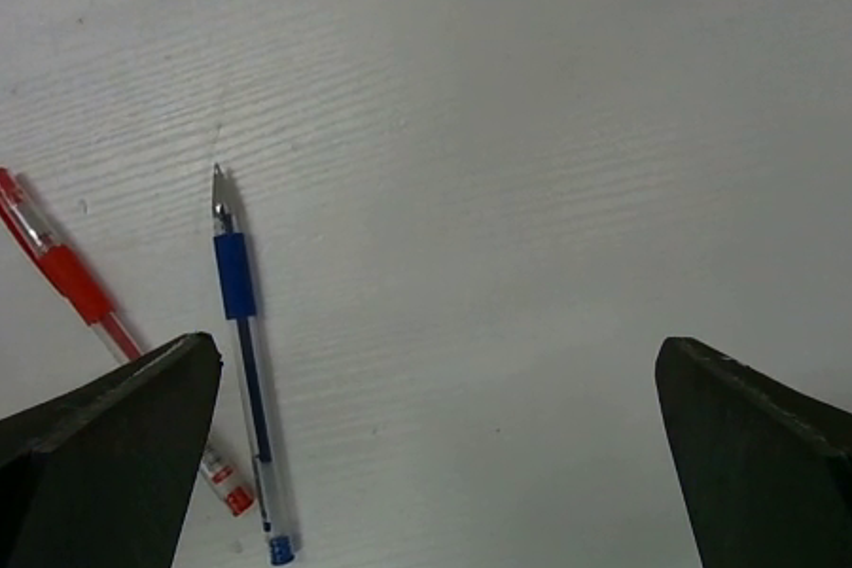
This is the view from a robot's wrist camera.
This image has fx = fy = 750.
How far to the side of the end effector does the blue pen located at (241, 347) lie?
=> 6.6 cm to the left
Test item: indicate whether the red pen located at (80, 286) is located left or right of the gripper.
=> left
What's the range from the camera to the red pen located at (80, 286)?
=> approximately 25.7 cm
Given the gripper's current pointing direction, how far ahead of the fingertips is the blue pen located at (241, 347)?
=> approximately 5.9 cm
